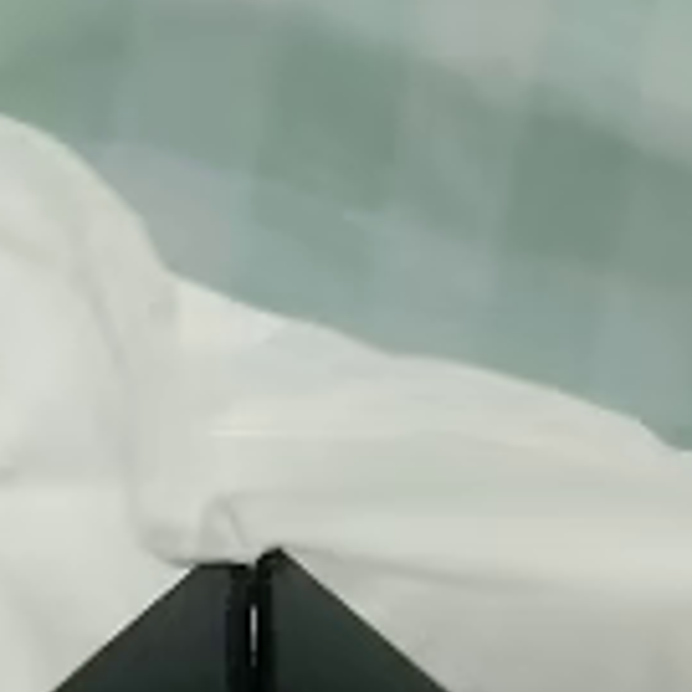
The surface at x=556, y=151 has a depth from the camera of 0.362 meters.
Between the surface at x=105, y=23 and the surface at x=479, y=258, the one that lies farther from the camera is the surface at x=479, y=258.
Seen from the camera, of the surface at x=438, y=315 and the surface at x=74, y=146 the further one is the surface at x=438, y=315.
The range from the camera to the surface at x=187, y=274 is 0.310 meters.
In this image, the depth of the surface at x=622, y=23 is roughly 0.373 meters.
